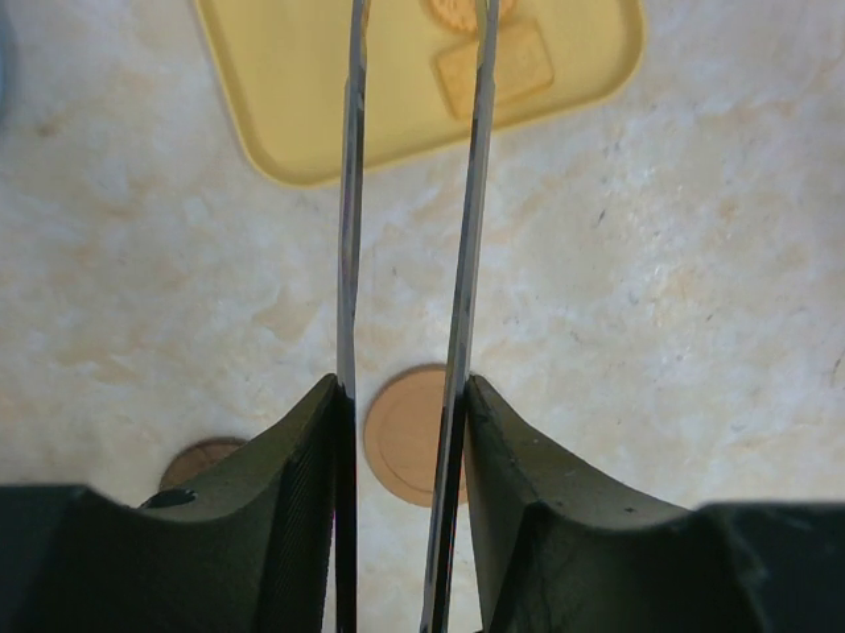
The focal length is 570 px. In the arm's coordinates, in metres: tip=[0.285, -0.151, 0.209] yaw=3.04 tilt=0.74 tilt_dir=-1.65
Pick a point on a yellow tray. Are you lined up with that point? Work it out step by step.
Yellow tray: pixel (275, 38)
Going straight down, the gripper lands at: (407, 308)
Error right in the picture ~ -0.072 m
Error up in the picture ~ 0.148 m
Picture right, in the arm's axes = (cos(yaw), sin(yaw)) = (cos(3.04), sin(3.04)) = (-0.995, 0.101)
Picture up, in the arm's axes = (-sin(yaw), cos(yaw)) = (-0.101, -0.995)
Move = error right * picture right + error up * picture up = -0.072 * (-0.995, 0.101) + 0.148 * (-0.101, -0.995) = (0.057, -0.155) m
New position = tip + move = (0.285, -0.151) + (0.057, -0.155) = (0.342, -0.306) m
Distance to move = sqrt(0.057**2 + (-0.155)**2) = 0.165 m
Lined up (within 0.02 m)? 0.165 >= 0.02, so no
